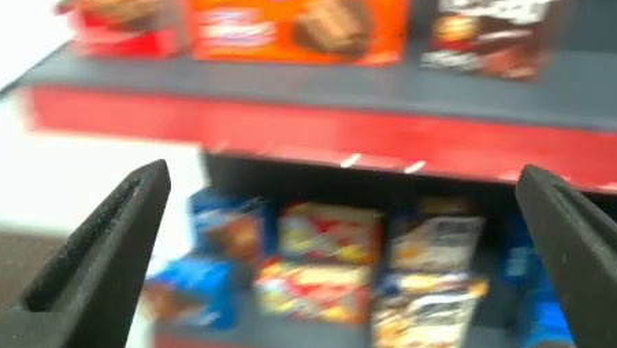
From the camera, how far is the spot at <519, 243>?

0.662m

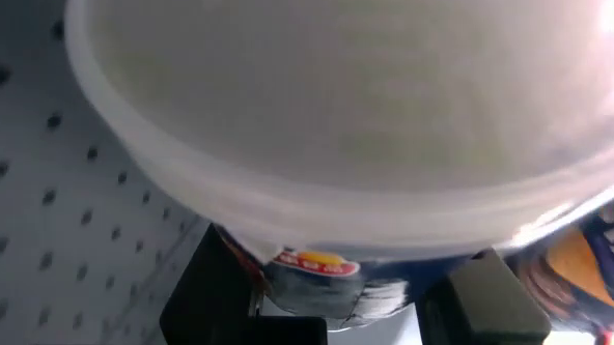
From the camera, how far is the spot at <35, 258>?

0.157m

